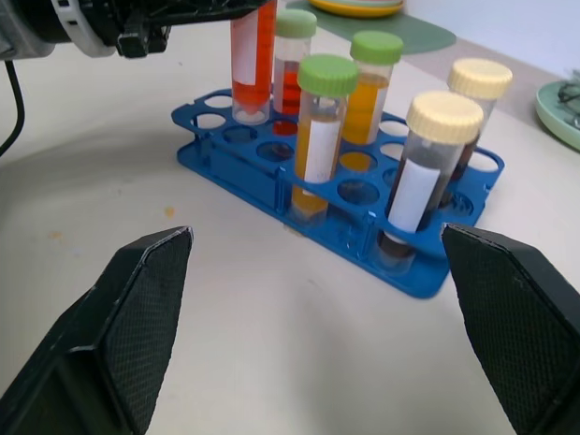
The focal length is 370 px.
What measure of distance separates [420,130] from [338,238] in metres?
0.106

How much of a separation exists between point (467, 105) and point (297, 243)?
14.4 cm

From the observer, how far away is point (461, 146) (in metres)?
0.185

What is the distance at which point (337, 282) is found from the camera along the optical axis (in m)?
0.251

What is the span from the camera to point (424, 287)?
0.793 feet

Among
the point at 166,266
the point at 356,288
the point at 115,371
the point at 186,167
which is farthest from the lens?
the point at 186,167

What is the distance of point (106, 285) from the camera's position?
0.067m

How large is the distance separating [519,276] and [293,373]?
0.153 m

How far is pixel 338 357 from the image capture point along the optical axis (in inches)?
8.17

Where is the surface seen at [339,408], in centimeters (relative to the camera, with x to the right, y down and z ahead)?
(2.5, 9.6, 18.6)

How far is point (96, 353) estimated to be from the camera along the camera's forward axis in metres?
0.056

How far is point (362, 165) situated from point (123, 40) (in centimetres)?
17.1

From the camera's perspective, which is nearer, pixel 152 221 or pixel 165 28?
pixel 165 28

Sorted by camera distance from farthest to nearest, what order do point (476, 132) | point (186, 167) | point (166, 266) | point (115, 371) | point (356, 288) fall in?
point (186, 167)
point (356, 288)
point (476, 132)
point (166, 266)
point (115, 371)

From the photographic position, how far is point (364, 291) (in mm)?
247

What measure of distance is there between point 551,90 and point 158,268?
0.564 m

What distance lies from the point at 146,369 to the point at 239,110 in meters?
0.259

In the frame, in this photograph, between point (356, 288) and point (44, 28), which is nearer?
point (44, 28)

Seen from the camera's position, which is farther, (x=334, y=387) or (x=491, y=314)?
(x=334, y=387)

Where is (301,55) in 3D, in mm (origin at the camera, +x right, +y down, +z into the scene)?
(9, -125, 283)

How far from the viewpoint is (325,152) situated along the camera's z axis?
23.3 centimetres

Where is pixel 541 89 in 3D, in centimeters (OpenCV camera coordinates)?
(31.6, -16.1, 46.7)

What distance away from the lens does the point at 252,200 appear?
293 millimetres
